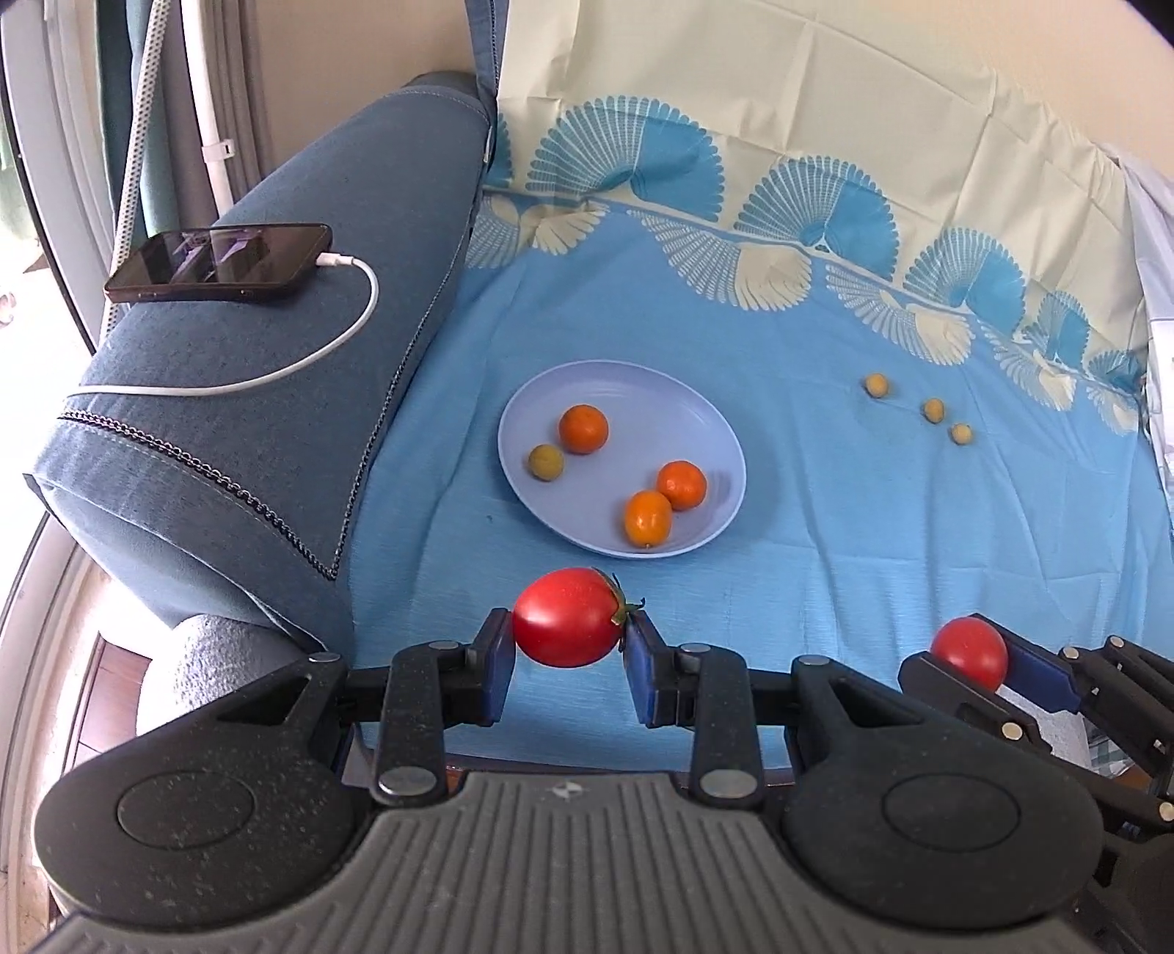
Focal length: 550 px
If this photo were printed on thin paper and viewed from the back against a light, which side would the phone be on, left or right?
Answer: Right
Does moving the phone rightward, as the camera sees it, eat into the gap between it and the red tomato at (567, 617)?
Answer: Yes
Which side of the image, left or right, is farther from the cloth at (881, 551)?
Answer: Left
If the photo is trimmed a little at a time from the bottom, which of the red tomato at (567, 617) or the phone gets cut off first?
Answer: The red tomato
